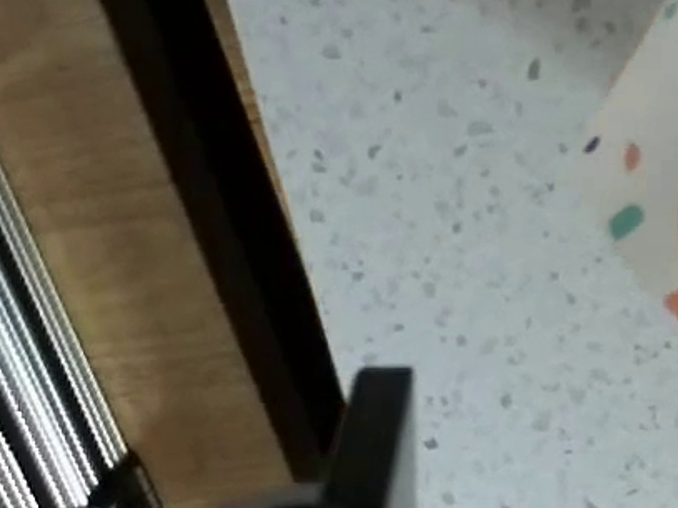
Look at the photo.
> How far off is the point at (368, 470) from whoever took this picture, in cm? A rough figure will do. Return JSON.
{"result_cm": 13}
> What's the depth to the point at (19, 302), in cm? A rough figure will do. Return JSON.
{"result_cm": 49}
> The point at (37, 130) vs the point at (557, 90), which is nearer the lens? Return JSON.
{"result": "point at (557, 90)"}
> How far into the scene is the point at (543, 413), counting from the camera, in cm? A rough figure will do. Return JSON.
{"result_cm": 27}
